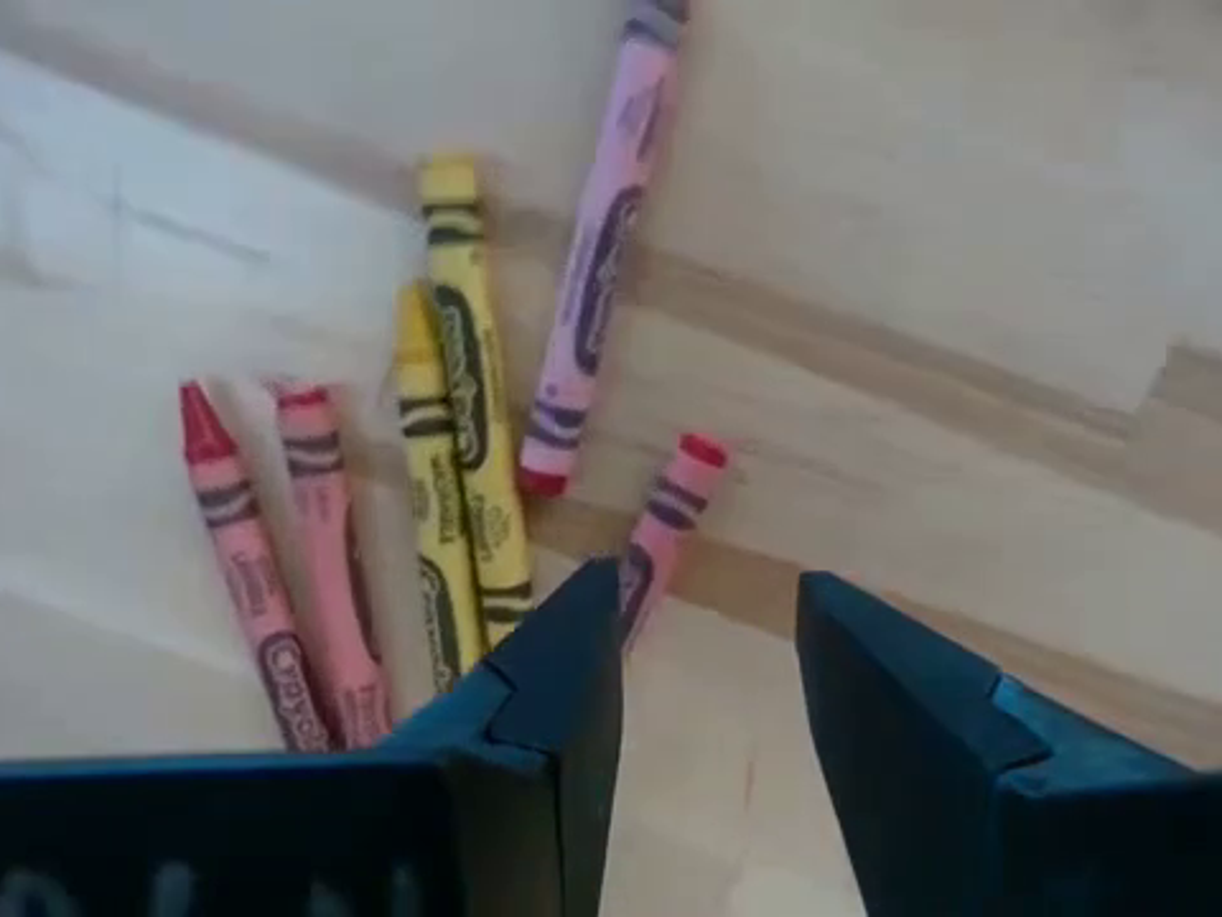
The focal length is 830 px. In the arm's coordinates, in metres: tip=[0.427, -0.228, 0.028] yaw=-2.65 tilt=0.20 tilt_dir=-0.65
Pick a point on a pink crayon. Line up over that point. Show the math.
Pink crayon: pixel (599, 243)
Going straight down, the gripper lands at: (729, 535)
Error right in the image ≈ -0.021 m
Error up in the image ≈ 0.048 m
Image right, in the arm's axes = (cos(yaw), sin(yaw)) = (cos(-2.65), sin(-2.65)) = (-0.882, -0.472)
Image up, in the arm's axes = (-sin(yaw), cos(yaw)) = (0.472, -0.882)
Move = error right × image right + error up × image up = -0.021 × (-0.882, -0.472) + 0.048 × (0.472, -0.882) = (0.041, -0.032) m
Goal = tip + move = (0.427, -0.228) + (0.041, -0.032) = (0.468, -0.260) m
Distance to move = √(0.041² + (-0.032)²) = 0.052 m
Lined up before the move (within 0.02 m)? 0.052 ≥ 0.02, so no
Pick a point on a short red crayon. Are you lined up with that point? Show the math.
Short red crayon: pixel (663, 523)
Going straight down, the gripper lands at: (729, 535)
Error right in the image ≈ -0.012 m
Error up in the image ≈ 0.004 m
Image right, in the arm's axes = (cos(yaw), sin(yaw)) = (cos(-2.65), sin(-2.65)) = (-0.882, -0.472)
Image up, in the arm's axes = (-sin(yaw), cos(yaw)) = (0.472, -0.882)
Move = error right × image right + error up × image up = -0.012 × (-0.882, -0.472) + 0.004 × (0.472, -0.882) = (0.012, 0.002) m
Goal = tip + move = (0.427, -0.228) + (0.012, 0.002) = (0.439, -0.226) m
Distance to move = √(0.012² + 0.002²) = 0.012 m
Lined up (within 0.02 m)? 0.012 < 0.02, so yes
